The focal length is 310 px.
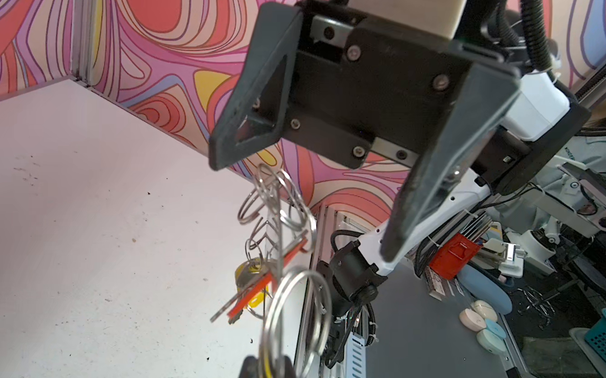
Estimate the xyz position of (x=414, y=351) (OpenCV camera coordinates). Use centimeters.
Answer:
(21.8, 30.5, 63.2)

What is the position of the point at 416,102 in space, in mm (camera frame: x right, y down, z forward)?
(51, -37, 153)

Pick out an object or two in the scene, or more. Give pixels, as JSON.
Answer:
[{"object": "red oval plastic tag", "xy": [248, 301]}]

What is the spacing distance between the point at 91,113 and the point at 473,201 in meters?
0.77

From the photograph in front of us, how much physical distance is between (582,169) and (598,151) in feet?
0.16

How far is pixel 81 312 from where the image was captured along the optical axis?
0.37 m

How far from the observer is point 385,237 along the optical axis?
110mm

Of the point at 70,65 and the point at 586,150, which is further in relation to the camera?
the point at 70,65

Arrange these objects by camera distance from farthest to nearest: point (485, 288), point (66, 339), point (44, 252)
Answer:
1. point (485, 288)
2. point (44, 252)
3. point (66, 339)

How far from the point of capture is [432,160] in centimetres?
11.2

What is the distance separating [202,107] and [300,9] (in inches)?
27.45

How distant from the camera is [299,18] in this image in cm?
14.2

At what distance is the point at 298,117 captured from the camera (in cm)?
17.7

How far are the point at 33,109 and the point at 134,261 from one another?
41.1 cm

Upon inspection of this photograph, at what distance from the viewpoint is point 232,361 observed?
0.43m

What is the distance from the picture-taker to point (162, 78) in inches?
29.65

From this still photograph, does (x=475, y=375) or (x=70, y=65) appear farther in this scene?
(x=70, y=65)

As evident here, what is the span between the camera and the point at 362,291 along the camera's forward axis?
496mm
